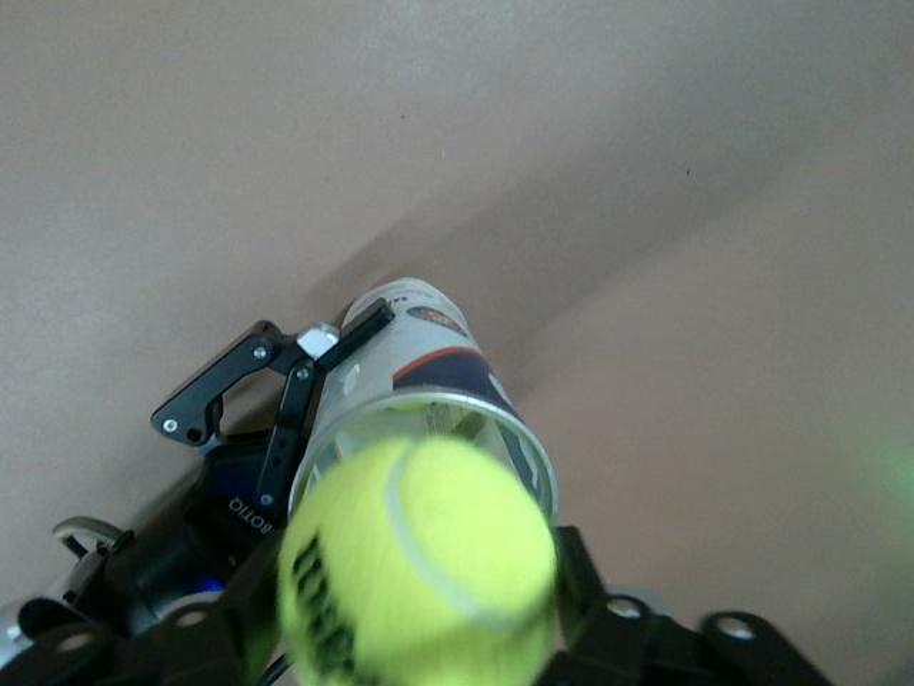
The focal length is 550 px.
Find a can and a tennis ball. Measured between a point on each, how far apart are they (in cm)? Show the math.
Can: pixel (416, 370), depth ≈ 18.0 cm
Tennis ball: pixel (416, 566), depth ≈ 11.4 cm
Difference across the image ≈ 3.8 cm
Depth difference = 18.0 - 11.4 = 6.6 cm
Total distance = √(difference across the image² + depth difference²) = √(3.8² + 6.6²) = 7.6 cm
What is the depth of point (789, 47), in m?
0.331
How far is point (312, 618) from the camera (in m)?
0.113
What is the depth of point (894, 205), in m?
0.376
